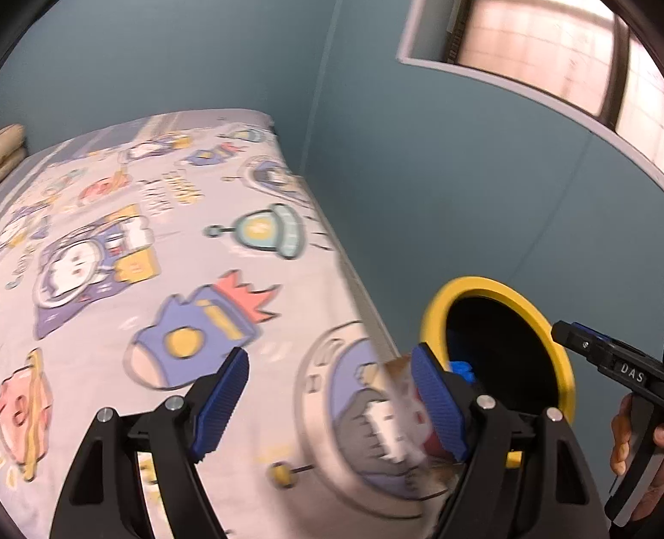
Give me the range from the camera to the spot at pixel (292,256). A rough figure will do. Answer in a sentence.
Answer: From where the picture was taken, the spot at pixel (292,256) is about 16 in away.
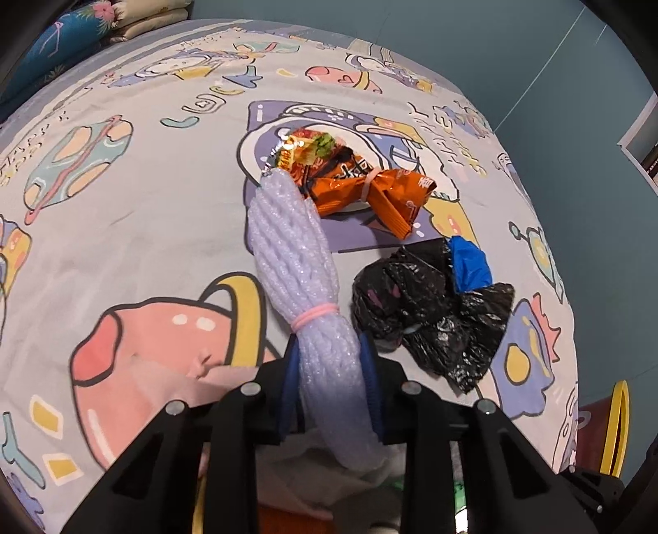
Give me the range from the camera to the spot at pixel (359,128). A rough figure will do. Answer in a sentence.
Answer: From where the picture was taken, the spot at pixel (359,128) is about 11 in away.
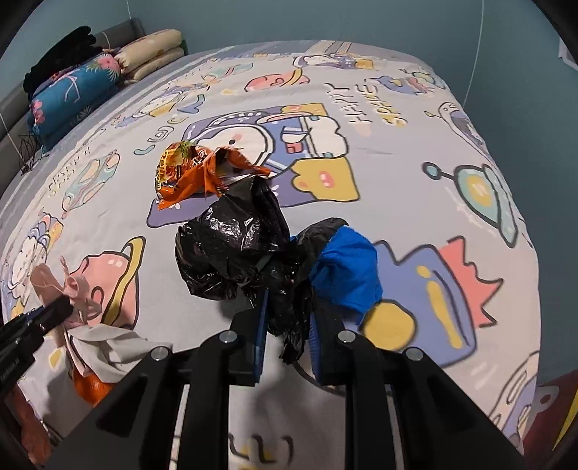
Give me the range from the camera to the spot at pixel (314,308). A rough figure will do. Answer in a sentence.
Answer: From where the picture was taken, the spot at pixel (314,308) is about 4 in away.
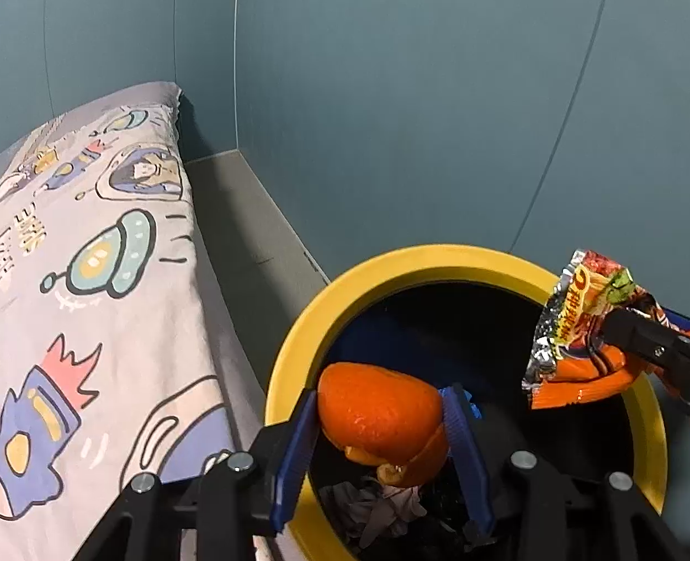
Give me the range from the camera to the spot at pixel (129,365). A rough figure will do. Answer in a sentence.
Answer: From where the picture was taken, the spot at pixel (129,365) is about 9 in away.
